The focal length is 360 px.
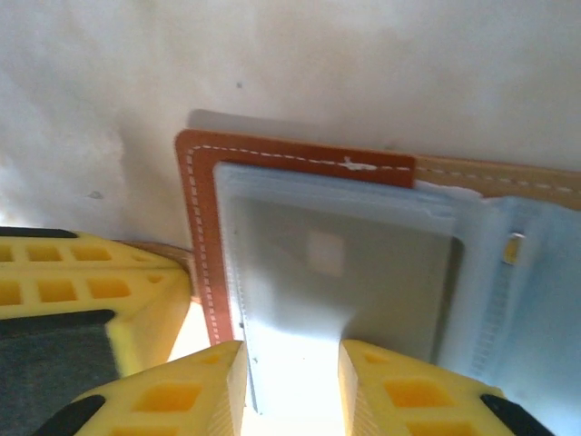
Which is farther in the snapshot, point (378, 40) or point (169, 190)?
point (169, 190)

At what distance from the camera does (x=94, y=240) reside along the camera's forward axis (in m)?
0.112

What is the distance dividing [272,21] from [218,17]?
0.013m

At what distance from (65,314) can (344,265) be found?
0.063 metres

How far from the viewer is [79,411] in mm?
59

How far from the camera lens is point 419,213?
0.225 ft

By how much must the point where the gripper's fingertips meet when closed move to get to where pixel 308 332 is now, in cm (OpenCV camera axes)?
(0.4, -0.5, 0.3)

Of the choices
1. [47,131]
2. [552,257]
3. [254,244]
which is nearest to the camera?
[552,257]

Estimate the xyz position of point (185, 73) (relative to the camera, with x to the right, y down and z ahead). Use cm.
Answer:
(-2.5, -3.6, 8.5)

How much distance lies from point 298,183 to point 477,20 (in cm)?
4.3

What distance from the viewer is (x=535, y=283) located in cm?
6.6

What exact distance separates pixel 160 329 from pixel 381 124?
7.9cm

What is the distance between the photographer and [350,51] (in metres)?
0.068

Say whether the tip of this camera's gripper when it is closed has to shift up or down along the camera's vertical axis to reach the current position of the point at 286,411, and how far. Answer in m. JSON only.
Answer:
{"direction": "down", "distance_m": 0.029}

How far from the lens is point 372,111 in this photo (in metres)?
0.071

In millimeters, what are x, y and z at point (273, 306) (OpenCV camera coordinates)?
(-5, 23, 97)

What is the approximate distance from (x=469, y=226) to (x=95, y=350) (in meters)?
0.083

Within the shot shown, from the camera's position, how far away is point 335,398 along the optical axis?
106 millimetres

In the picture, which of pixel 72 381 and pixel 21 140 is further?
pixel 21 140

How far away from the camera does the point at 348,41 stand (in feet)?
0.220

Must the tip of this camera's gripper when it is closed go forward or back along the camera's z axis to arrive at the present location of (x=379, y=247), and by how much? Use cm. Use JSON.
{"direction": "back", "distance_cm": 1.8}

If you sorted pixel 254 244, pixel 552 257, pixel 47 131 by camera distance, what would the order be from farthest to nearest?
pixel 47 131 > pixel 254 244 > pixel 552 257

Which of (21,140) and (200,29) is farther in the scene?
(21,140)

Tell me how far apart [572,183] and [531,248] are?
0.013 metres

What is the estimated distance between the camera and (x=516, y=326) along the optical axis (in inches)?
2.78

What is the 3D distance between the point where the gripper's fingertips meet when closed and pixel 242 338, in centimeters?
2.3

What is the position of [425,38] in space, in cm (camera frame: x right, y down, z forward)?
(2.4, -3.2, 6.2)
